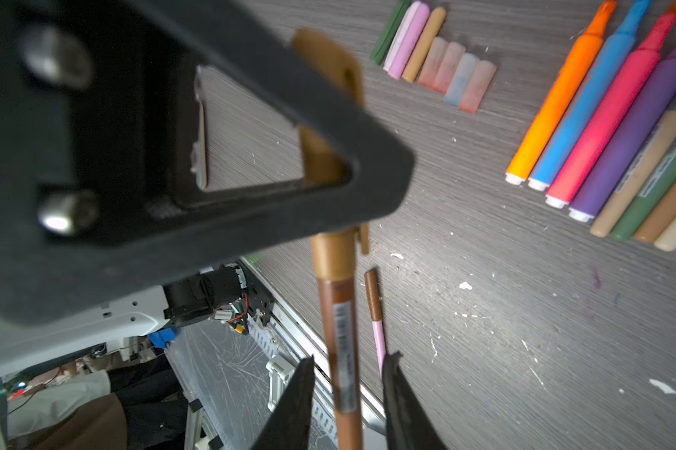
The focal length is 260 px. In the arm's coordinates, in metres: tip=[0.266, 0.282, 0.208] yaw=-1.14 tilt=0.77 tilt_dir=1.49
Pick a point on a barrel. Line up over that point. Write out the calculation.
Barrel: at (345, 388)
Going straight down, the gripper lands at: (347, 370)
Error right in the picture ≈ 0.005 m
Error up in the picture ≈ 0.001 m
Picture right, in the arm's axes = (cos(yaw), sin(yaw)) = (cos(-1.14), sin(-1.14)) = (0.418, -0.909)
Picture up, in the arm's axes = (-sin(yaw), cos(yaw)) = (0.909, 0.418)
Move = error right * picture right + error up * picture up = 0.005 * (0.418, -0.909) + 0.001 * (0.909, 0.418) = (0.003, -0.004) m
Goal = tip + move = (0.266, 0.282) + (0.003, -0.004) = (0.269, 0.278) m
Distance to move = sqrt(0.003^2 + (-0.004)^2) = 0.005 m
Already lined up (within 0.02 m)? 0.005 < 0.02, so yes
